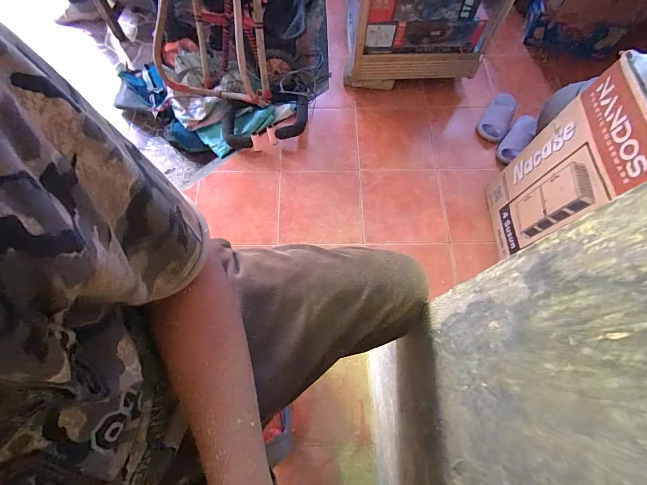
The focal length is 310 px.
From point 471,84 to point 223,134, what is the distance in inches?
42.98

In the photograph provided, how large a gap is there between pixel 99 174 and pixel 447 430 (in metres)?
0.430

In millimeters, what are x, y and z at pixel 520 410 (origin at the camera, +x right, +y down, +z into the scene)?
(152, 129, 241)

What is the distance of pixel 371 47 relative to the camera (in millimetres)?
1153

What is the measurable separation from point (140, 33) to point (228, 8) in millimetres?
929

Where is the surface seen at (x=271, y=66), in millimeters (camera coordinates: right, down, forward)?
(-225, -761, 1347)

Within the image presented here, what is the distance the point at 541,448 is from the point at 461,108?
1388 millimetres

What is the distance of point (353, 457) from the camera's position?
84.9cm

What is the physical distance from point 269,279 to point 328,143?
0.959 meters

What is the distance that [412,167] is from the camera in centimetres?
121.2

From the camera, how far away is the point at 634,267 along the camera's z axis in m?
0.150

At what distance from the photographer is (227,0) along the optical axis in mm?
1198

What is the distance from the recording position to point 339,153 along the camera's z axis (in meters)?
1.214

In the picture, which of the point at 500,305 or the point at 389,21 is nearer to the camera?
the point at 500,305

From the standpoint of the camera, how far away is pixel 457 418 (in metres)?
0.346

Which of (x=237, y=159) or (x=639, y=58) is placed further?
(x=237, y=159)

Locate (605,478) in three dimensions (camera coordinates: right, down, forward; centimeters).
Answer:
(15.4, 12.9, 17.1)

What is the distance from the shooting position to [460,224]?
1116 mm

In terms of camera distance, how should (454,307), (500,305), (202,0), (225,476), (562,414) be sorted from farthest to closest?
(202,0) → (454,307) → (500,305) → (225,476) → (562,414)

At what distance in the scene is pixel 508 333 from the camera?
251 millimetres

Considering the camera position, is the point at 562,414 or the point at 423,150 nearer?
the point at 562,414

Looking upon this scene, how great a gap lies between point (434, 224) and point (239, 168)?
2.453 feet

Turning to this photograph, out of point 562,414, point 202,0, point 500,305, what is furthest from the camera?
point 202,0
